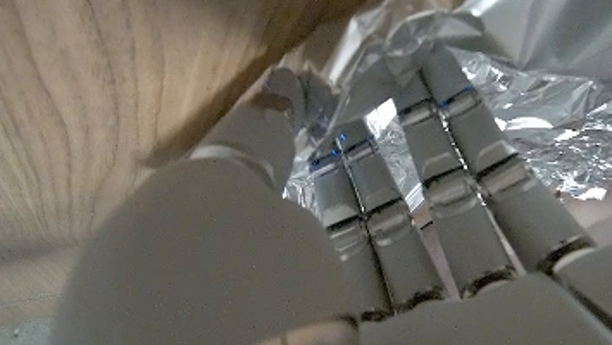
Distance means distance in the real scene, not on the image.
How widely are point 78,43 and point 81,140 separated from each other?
6.0 cm

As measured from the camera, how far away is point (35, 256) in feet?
1.000

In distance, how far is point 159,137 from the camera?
0.190 m

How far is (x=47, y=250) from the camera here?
30.1cm

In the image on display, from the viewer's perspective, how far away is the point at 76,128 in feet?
0.562

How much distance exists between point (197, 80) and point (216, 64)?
0.011 metres

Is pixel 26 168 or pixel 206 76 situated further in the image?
pixel 26 168

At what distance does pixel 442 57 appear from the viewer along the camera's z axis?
124 mm

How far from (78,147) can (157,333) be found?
0.159m

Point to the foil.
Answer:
(574, 140)

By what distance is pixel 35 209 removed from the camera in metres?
0.232

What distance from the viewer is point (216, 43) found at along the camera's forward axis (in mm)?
142

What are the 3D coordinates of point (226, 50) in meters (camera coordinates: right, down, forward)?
(-0.027, -0.040, 0.146)

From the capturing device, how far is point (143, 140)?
0.624ft

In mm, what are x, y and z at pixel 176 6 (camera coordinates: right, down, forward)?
(-37, -45, 125)

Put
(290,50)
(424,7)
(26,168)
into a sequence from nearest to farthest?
(424,7) → (290,50) → (26,168)

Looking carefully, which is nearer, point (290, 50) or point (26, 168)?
point (290, 50)

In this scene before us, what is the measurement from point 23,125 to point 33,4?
63 millimetres
